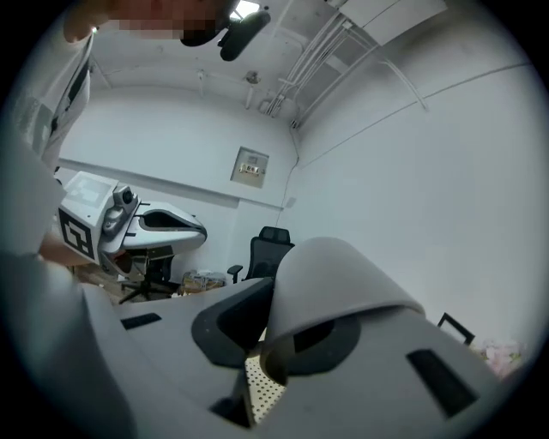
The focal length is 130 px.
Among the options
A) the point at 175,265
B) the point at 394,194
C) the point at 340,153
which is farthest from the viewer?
the point at 175,265

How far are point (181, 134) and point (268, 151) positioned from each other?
1.309 m

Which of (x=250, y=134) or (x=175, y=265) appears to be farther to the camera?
(x=250, y=134)

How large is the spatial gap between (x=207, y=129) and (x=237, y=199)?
1134mm

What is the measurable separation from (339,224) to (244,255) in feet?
4.246

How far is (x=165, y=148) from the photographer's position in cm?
132.1

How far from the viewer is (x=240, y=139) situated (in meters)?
1.701

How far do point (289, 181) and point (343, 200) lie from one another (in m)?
1.049

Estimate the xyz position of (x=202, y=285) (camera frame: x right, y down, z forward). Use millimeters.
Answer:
(-859, 798, 1316)

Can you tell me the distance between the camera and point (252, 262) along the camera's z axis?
1.308m

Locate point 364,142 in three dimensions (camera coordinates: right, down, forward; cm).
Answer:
(75.3, -63.9, 88.8)

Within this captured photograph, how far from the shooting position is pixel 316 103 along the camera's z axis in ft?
4.847

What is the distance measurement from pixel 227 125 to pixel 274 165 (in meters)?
0.937

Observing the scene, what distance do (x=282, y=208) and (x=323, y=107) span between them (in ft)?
5.294

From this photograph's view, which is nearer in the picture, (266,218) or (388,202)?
(388,202)

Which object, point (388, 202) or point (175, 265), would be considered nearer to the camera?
point (388, 202)

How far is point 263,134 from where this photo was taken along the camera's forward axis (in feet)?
5.993

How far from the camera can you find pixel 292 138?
6.584 ft

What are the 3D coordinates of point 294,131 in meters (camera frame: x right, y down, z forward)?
(0.334, -1.511, 2.019)

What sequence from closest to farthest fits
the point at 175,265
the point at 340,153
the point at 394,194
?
the point at 394,194 < the point at 340,153 < the point at 175,265

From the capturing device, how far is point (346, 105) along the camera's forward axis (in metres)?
1.061

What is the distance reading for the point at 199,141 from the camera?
149.3 centimetres

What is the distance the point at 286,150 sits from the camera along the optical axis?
195.9 cm
